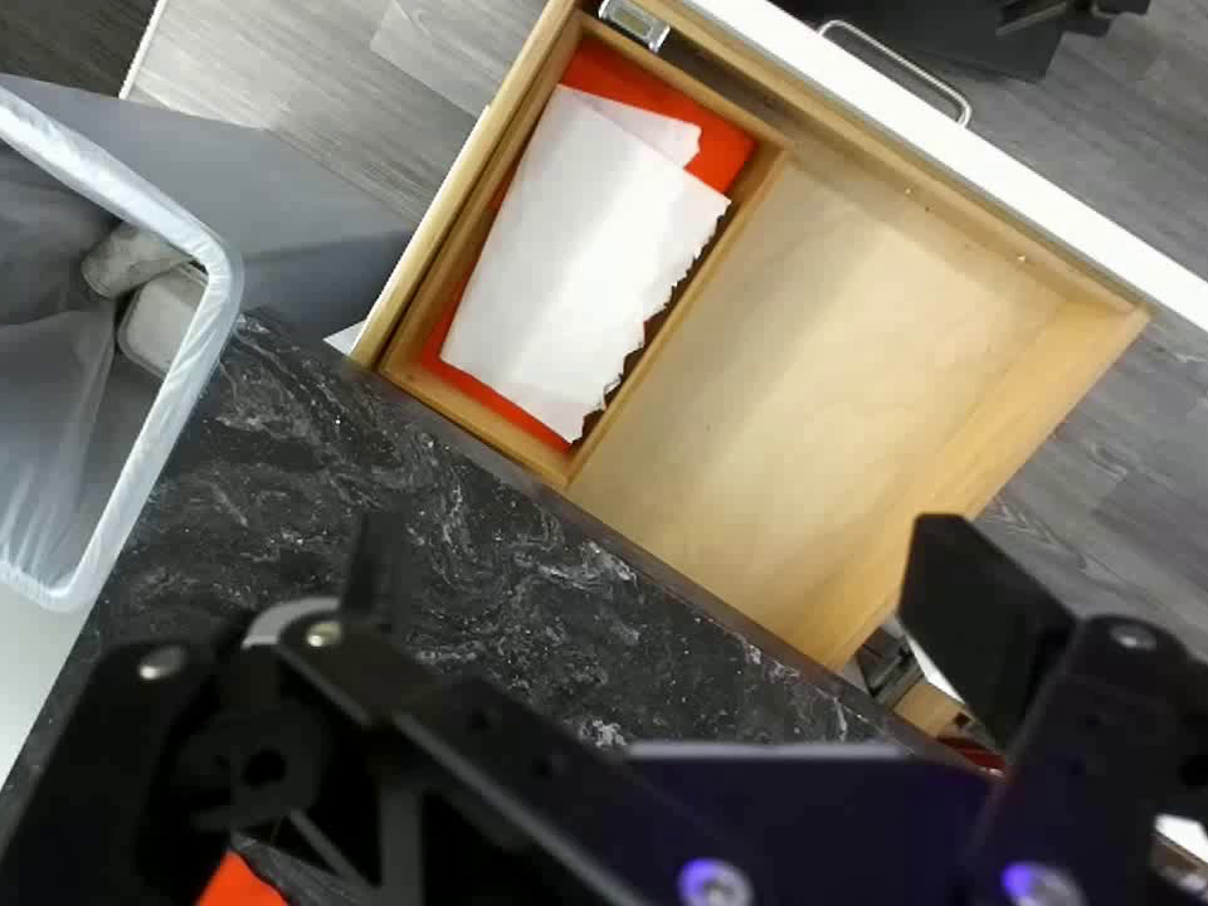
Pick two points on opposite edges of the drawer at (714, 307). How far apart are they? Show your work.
Real span ≈ 38.2 cm
Edge pixels: (465, 149), (998, 488)
Span in pixels = √((998 - 465)² + (488 - 149)²) = 632 px
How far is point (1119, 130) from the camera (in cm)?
118.2
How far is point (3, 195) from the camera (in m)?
0.945
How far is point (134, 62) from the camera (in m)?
1.443
